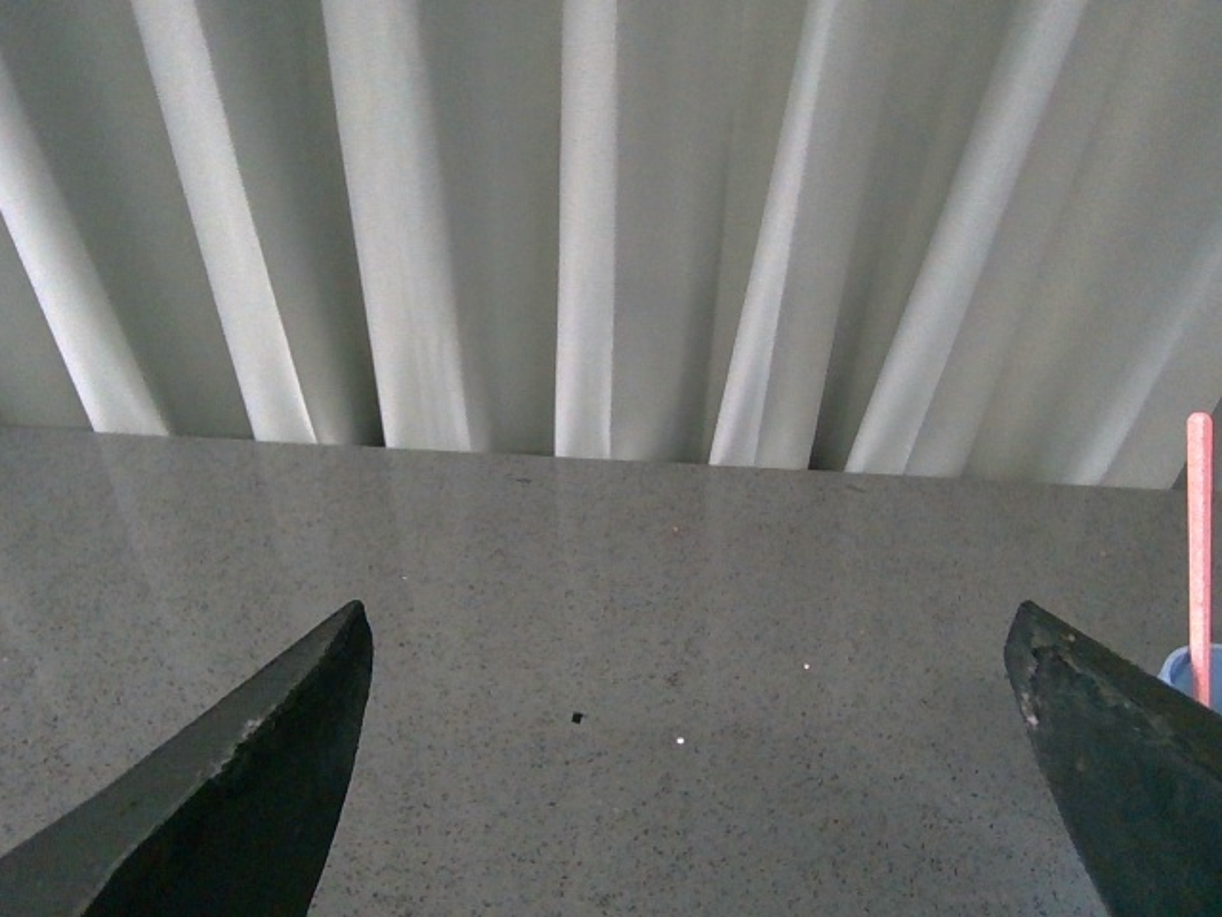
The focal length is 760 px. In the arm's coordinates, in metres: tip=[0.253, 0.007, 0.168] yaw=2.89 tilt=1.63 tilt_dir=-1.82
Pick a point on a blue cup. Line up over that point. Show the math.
Blue cup: at (1180, 669)
Spot straight below the gripper: below the picture
Gap right in the picture ≈ 0.255 m
Gap up in the picture ≈ 0.182 m
Picture right, in the arm's axes = (cos(yaw), sin(yaw)) = (cos(2.89), sin(2.89)) = (-0.969, 0.249)
Picture up, in the arm's axes = (-sin(yaw), cos(yaw)) = (-0.249, -0.969)
Move = gap right × picture right + gap up × picture up = 0.255 × (-0.969, 0.249) + 0.182 × (-0.249, -0.969) = (-0.292, -0.113) m
Target = tip + move = (0.253, 0.007) + (-0.292, -0.113) = (-0.039, -0.106) m
Distance to move = √((-0.292)² + (-0.113)²) = 0.313 m
Already lined up (within 0.02 m)? 0.313 ≥ 0.02, so no
